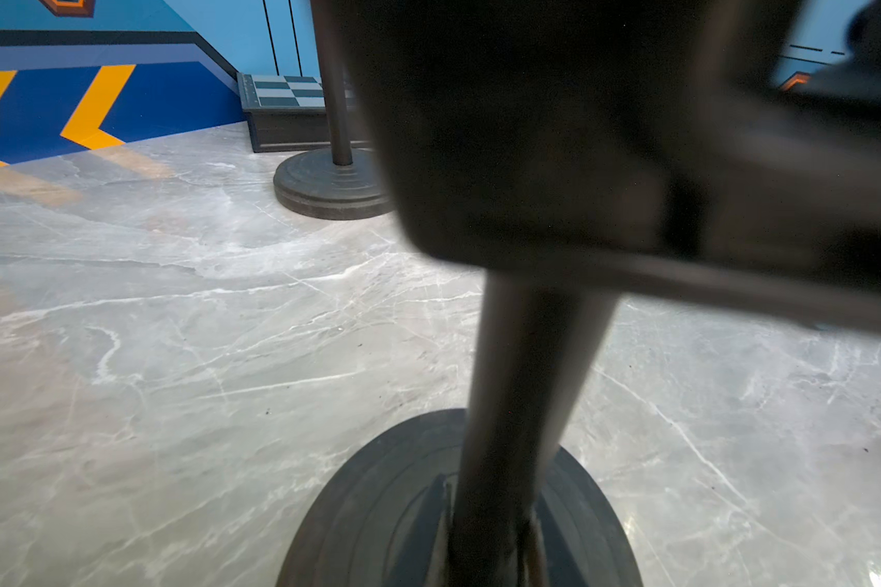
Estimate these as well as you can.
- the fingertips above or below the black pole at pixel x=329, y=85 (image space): Below
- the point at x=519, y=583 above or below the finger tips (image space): Below
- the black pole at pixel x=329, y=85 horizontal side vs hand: Left
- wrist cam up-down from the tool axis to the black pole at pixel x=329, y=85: Up 10.0 cm
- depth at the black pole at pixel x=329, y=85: 27.0 cm
